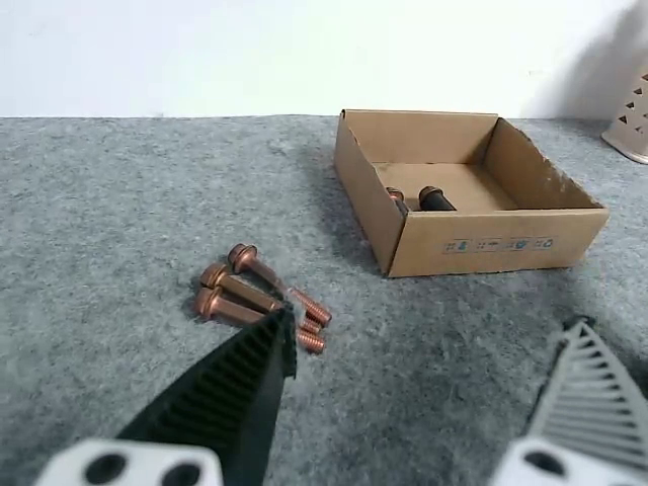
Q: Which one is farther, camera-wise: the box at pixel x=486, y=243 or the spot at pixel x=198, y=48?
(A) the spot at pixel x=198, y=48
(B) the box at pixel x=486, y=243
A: A
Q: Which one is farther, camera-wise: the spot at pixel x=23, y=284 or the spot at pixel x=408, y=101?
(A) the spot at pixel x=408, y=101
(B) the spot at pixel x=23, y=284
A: A
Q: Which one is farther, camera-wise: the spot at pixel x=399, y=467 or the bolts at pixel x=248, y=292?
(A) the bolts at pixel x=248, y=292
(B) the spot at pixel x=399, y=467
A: A
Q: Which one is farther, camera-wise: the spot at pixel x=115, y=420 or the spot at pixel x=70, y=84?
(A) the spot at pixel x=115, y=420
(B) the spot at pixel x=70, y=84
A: B
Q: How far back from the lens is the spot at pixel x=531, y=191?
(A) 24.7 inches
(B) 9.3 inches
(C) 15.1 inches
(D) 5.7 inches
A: C
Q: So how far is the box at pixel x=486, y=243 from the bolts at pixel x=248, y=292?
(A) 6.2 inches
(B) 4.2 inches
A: A
